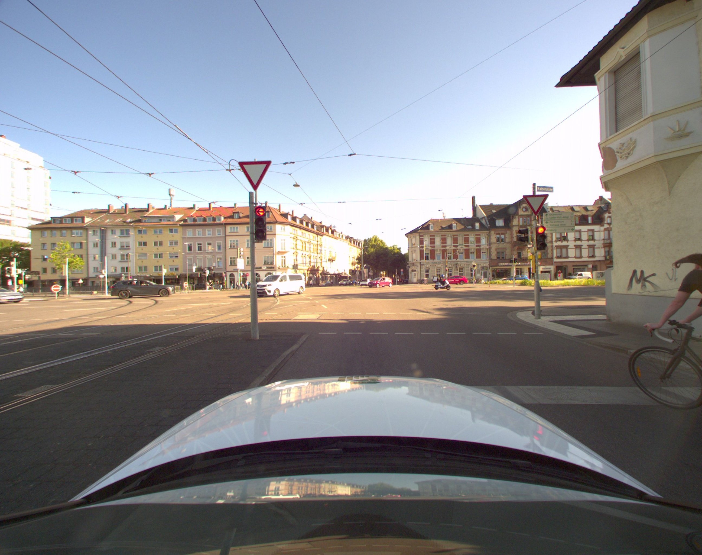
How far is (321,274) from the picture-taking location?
76270mm

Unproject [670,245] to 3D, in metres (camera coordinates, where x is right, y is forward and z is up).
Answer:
(7.37, 6.15, 0.71)

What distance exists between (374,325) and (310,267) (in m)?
62.3

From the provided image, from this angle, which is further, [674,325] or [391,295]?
[391,295]

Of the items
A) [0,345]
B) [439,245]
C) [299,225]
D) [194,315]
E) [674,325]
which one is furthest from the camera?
[299,225]

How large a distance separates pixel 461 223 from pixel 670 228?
187 feet

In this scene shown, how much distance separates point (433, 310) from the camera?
37.3ft

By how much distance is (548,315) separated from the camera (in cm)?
940

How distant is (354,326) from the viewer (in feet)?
25.9

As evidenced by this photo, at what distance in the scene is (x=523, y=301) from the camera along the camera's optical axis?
14.7 m

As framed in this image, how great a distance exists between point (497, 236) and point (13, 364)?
64998 millimetres

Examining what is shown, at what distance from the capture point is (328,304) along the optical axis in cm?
1431

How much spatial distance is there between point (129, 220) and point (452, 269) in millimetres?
75520

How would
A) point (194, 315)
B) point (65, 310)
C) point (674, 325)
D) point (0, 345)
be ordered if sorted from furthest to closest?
point (65, 310)
point (194, 315)
point (0, 345)
point (674, 325)

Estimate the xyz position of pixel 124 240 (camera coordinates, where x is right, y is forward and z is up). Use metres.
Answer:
(-51.63, 58.58, 7.73)

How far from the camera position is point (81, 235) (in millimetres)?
60945

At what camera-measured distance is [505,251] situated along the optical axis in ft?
188

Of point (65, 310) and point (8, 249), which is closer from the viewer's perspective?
point (65, 310)

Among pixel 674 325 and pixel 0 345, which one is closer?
pixel 674 325

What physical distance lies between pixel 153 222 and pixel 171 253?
809 cm

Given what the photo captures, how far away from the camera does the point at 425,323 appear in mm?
8546

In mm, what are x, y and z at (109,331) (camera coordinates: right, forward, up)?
(-7245, 7712, -1594)

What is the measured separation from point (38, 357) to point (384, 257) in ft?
215
